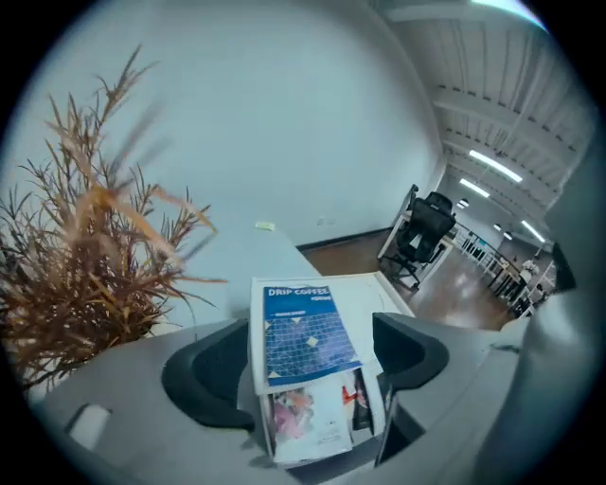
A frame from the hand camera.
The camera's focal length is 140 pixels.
[request] How far is the spot at pixel (390,218) from me, looking through this camera?
[reply] 260.3 cm.
[request] Depth estimate for the spot at pixel (291,176), please.
[reply] 101.9 cm.
[request] Point to the flat blue-and-white drip coffee pack, then give the depth in cm.
[reply] (305,331), 14.4 cm
